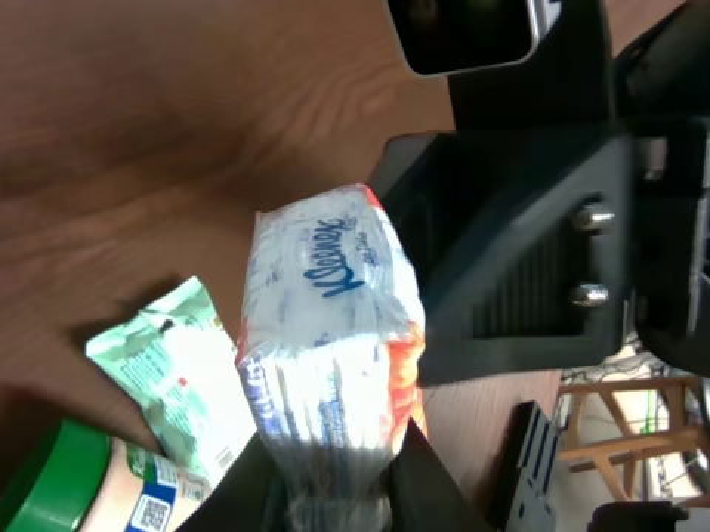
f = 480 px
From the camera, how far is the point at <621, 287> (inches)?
Somewhere near 5.1 in.
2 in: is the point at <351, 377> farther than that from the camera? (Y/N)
Y
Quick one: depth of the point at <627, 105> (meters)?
0.183 m from the camera.
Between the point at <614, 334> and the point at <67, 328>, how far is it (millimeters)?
271 mm
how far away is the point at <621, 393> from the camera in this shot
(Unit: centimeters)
220.5 cm or so.
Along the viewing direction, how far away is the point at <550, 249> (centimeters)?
11.8 cm or so.
